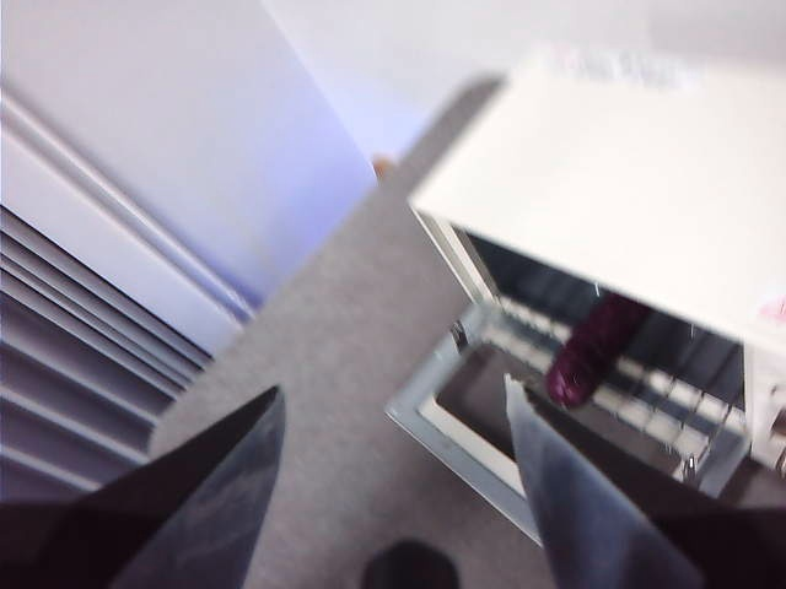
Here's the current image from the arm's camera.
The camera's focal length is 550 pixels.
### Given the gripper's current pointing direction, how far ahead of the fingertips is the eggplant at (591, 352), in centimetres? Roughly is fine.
28 cm

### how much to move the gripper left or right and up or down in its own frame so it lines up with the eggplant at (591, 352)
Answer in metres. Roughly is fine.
0.15 m right and 0.13 m down

